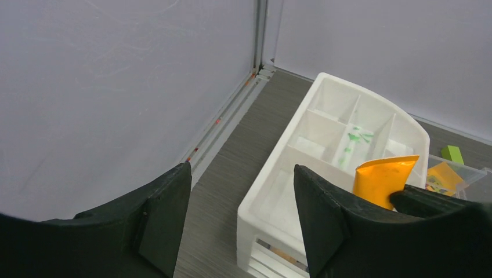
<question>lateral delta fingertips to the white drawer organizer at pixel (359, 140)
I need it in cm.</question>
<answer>16.1 right</answer>
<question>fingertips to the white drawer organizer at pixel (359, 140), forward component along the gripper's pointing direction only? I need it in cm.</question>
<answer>14.2</answer>
